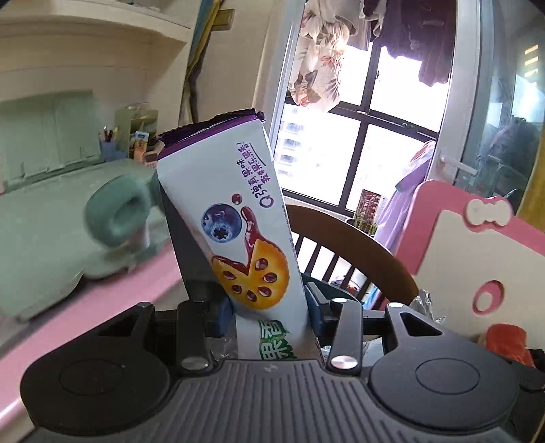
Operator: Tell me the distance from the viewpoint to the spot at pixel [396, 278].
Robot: Estimated at 45 cm.
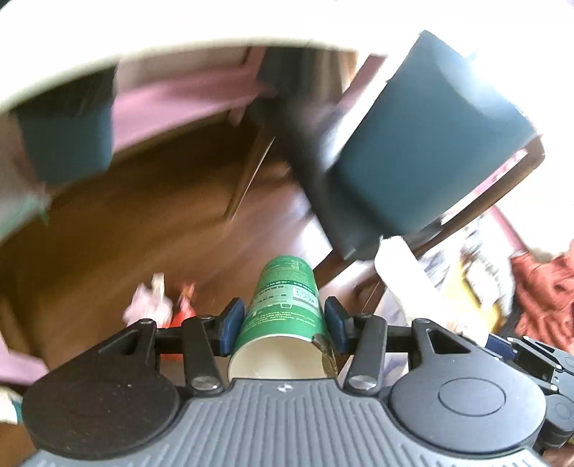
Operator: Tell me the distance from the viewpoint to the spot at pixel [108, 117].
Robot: Estimated at 38 cm.
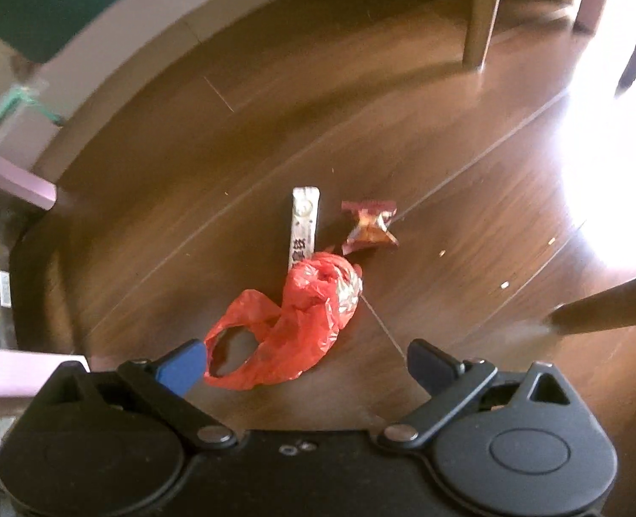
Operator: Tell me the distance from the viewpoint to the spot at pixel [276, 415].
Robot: Estimated at 34 cm.
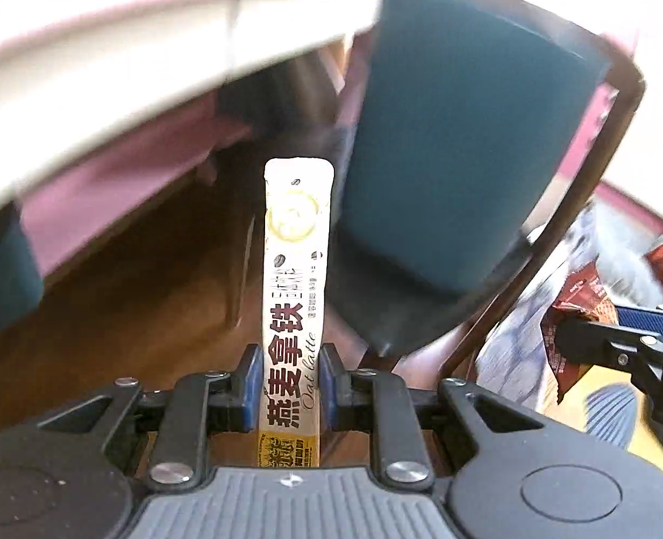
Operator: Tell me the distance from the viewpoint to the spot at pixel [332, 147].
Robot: Estimated at 63 cm.
